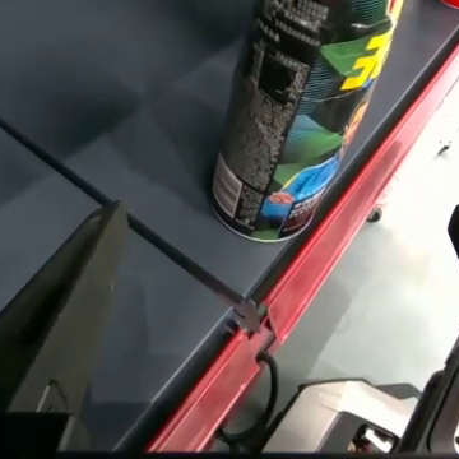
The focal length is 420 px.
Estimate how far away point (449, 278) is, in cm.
140.0
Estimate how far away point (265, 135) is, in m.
0.180
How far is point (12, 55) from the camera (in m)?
0.286
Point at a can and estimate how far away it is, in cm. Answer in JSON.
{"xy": [318, 40], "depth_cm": 14.1}
